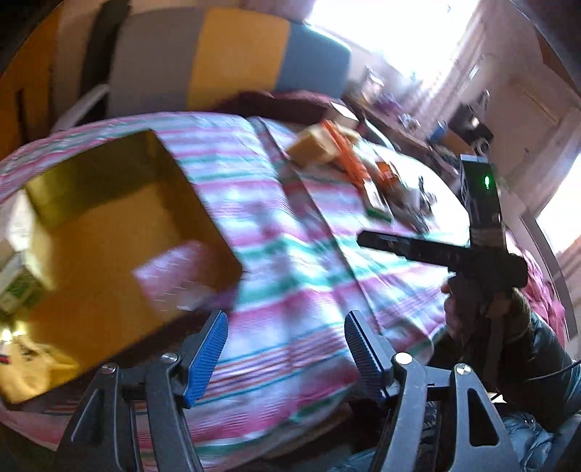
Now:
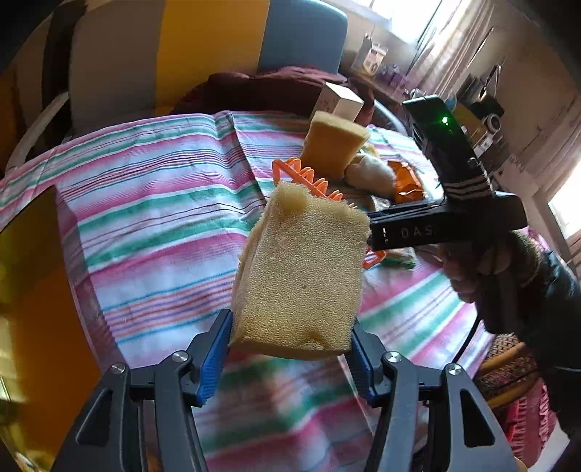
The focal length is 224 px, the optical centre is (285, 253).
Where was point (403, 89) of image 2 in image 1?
[396, 116]
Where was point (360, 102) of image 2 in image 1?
[357, 121]
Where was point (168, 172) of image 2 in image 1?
[226, 144]
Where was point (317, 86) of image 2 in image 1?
[324, 106]
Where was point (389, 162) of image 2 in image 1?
[376, 162]
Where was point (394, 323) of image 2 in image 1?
hidden
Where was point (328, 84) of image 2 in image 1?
[332, 105]
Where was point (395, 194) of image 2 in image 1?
[377, 178]
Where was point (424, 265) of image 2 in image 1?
[399, 225]
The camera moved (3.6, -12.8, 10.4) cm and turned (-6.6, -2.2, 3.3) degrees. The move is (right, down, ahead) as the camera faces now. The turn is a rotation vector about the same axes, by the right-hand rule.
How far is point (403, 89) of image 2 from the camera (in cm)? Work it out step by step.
In image 1: (396, 116)
Lens distortion: too large to triangulate
Estimated depth: about 95.6 cm
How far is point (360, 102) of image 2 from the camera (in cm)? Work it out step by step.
In image 1: (357, 121)
Lens distortion: too large to triangulate
Estimated depth: about 27.8 cm
